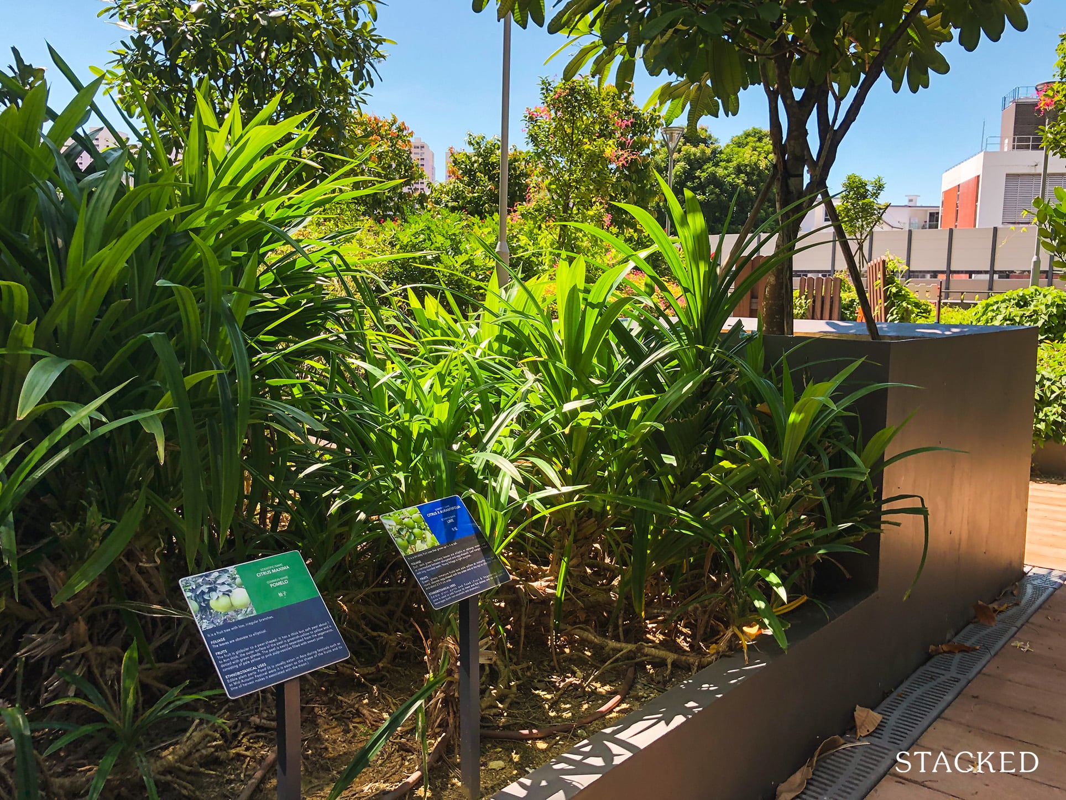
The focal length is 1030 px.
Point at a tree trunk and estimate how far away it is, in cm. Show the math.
Pixel: (787, 232)
Edges: (776, 332), (798, 120)
Size in pixels = √((798 − 776)² + (332 − 120)²) = 213 px
Actual size ≈ 97.0 cm
Depth = focal length × actual size ÷ size in pixels = 1030 × 97.0 ÷ 213 = 469.1 cm
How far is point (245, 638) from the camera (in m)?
2.779
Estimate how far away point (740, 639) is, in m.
3.665
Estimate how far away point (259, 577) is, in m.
2.830
